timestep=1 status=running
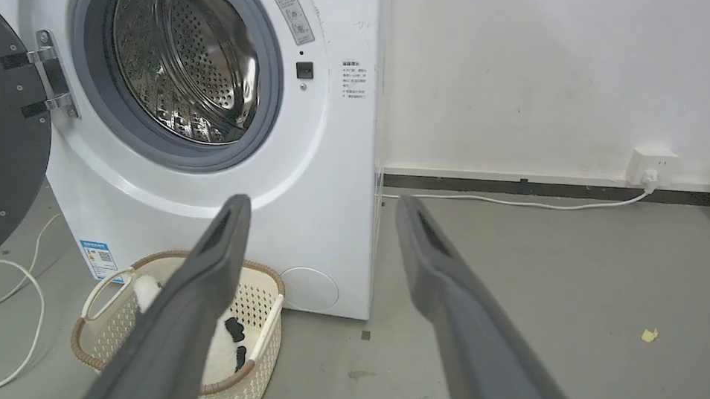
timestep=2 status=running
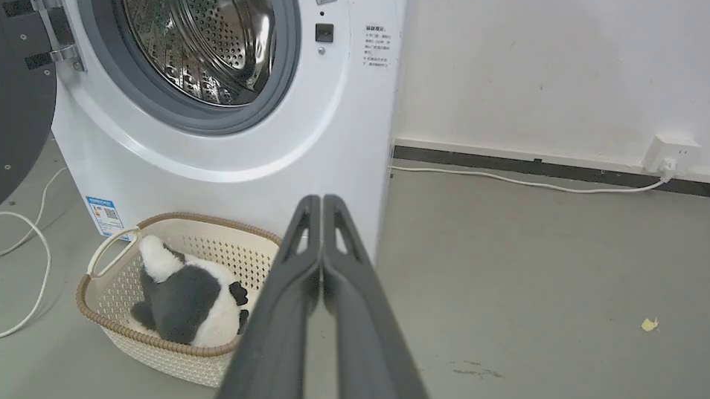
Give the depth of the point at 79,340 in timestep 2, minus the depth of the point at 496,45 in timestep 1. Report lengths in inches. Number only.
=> -12.4
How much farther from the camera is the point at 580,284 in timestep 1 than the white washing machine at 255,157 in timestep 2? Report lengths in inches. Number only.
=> 9.9
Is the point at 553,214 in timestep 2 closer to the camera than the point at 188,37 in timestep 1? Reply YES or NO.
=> NO
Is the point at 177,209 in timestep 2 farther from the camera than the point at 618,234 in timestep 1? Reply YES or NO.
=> NO
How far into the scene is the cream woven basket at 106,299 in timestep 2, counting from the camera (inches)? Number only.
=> 22.0
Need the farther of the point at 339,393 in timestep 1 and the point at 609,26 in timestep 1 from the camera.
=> point at 609,26 in timestep 1
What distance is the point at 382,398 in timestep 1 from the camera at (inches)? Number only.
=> 23.9
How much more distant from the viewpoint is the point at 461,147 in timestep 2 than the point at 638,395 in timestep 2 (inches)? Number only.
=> 18.4
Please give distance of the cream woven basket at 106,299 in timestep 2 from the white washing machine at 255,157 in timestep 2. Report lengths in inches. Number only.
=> 13.3
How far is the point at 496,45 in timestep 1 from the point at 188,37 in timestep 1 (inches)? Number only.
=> 28.9
